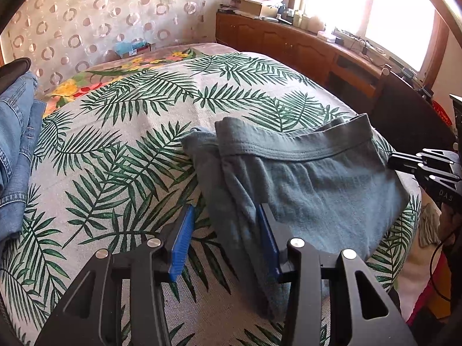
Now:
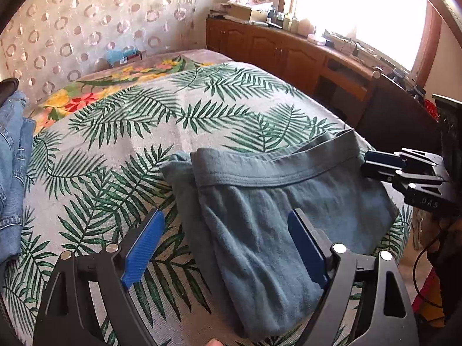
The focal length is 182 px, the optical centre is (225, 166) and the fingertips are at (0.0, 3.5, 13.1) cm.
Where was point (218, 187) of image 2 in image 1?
[243, 157]
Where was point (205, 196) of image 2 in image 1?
[230, 165]
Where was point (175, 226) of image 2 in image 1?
[193, 199]
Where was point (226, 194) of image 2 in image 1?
[250, 164]
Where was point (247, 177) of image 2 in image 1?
[270, 149]
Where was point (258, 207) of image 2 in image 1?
[280, 181]
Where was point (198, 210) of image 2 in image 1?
[221, 180]
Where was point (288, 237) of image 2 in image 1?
[310, 211]
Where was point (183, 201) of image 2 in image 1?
[205, 171]
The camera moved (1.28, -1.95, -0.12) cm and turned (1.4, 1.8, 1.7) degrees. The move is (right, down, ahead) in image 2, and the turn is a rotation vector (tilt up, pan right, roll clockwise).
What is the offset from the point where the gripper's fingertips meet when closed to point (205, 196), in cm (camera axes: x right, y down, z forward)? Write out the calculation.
Match in image 1: (230, 165)
Lens distortion: small
Corrected for the turn = (230, 165) rotated by (-1.4, -1.8, -1.7) degrees = (224, 169)
Disparity in y = 169 - 196 = -27 px
Pixels from centre = 169 - 166 = 3 px
Depth = (focal length * move down - pixels from centre * move ahead) / disparity = (182 * (-1.95) - 3 * (-0.12)) / (-27) = (-354.9 - (-0.36)) / (-27) = -354.54 / (-27) = 13.1 cm
Right of the camera: about -1.5 cm
Down from the camera: about 2.3 cm
Offset = (right, down, depth) - fingertips = (-1.5, 2.3, 13.1) - (0.0, 3.5, 13.1) = (-1.5, -1.2, 0.0) cm
Would closing now pinch that exact spot? maybe
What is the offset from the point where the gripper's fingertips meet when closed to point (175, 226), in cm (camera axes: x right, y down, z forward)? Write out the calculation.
Match in image 1: (193, 199)
Lens distortion: too large to triangulate
Depth by eye: about 14.1 cm
Right of the camera: about -4.2 cm
Down from the camera: about 5.0 cm
Offset = (right, down, depth) - fingertips = (-4.2, 5.0, 14.1) - (0.0, 3.5, 13.1) = (-4.2, 1.5, 1.0) cm
Would closing now pinch that exact spot? no
